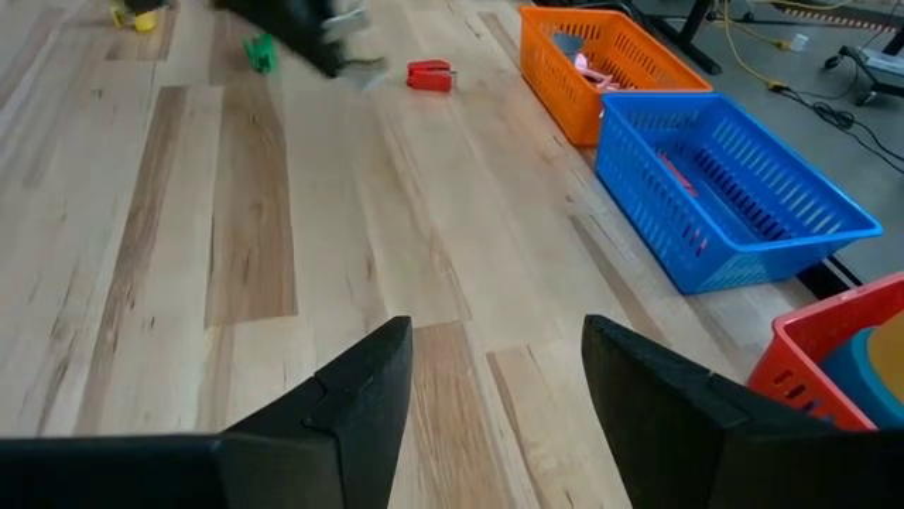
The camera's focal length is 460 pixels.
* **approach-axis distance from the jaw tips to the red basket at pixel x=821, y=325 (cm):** 9.7
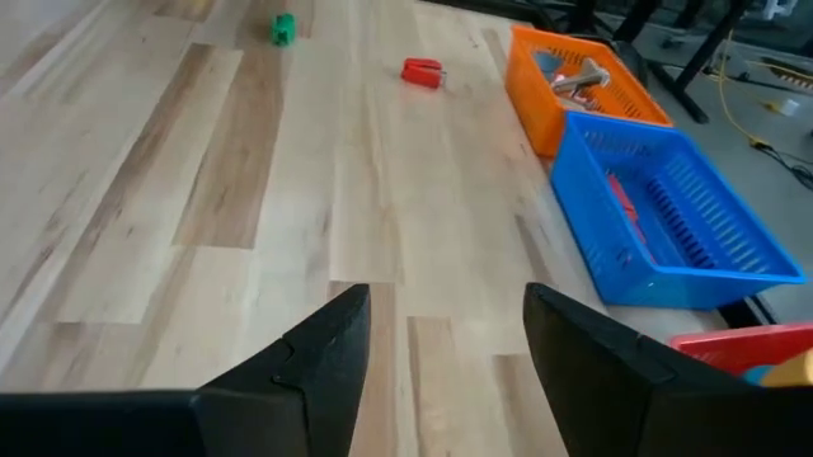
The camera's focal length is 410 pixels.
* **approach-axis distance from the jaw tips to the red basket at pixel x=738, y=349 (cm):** 7.7
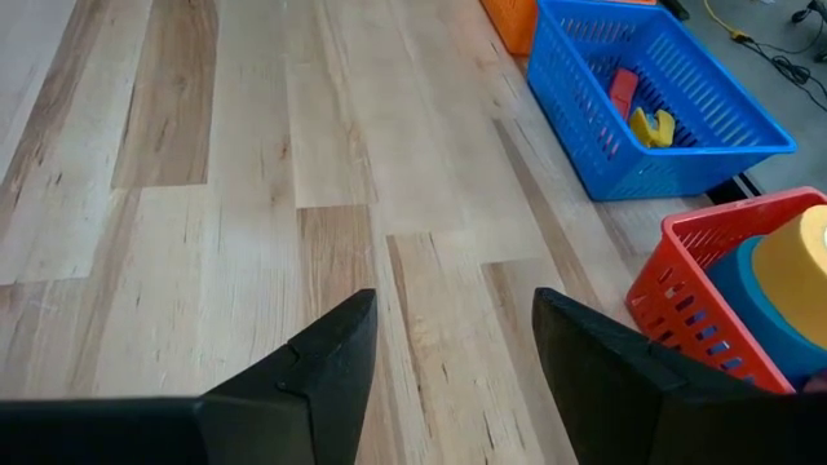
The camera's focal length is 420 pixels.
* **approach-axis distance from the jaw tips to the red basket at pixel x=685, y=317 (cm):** 6.3
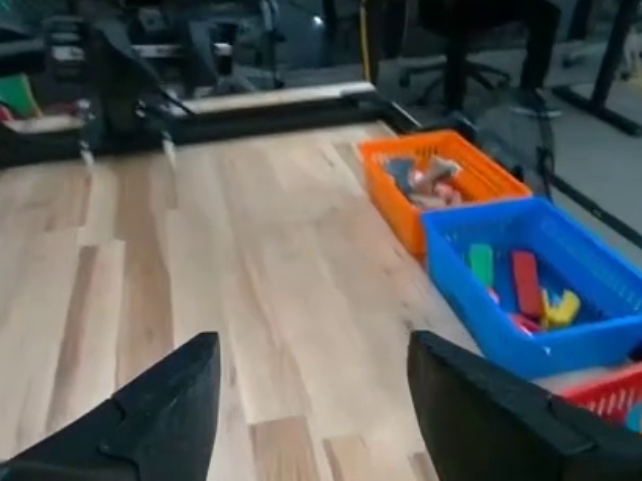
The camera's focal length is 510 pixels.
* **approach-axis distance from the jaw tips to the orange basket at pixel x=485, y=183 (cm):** 39.7
